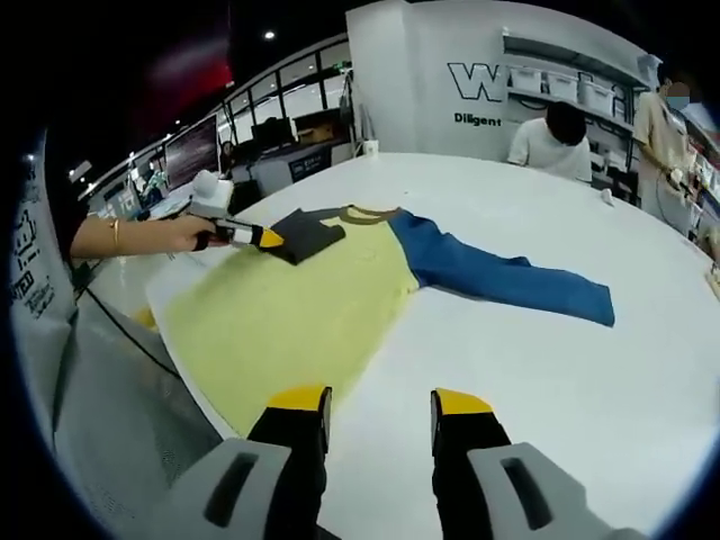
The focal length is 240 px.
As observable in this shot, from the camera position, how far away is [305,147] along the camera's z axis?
2.100 metres

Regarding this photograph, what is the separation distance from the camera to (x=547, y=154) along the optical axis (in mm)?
857

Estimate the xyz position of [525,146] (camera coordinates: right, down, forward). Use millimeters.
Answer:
(810, -711, 917)

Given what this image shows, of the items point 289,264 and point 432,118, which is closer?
point 289,264

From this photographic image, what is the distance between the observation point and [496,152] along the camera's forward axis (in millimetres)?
2040

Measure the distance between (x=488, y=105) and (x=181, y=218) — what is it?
2.747m

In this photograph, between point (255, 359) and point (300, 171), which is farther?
point (300, 171)

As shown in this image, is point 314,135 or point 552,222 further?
point 314,135

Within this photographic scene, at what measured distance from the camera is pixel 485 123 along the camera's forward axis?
190.9 cm

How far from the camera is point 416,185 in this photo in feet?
2.024

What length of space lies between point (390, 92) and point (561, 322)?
2.736 metres

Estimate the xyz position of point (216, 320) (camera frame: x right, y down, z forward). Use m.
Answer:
(-0.228, 0.057, 0.290)

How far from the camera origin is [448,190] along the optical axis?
566 millimetres

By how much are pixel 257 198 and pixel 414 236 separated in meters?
2.584

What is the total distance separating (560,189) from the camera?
22.66 inches

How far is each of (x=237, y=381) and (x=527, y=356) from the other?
310 mm

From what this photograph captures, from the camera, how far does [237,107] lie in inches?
141.19

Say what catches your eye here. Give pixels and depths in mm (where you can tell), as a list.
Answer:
- blue sleeve (507, 281): 270 mm
- white table (585, 381)
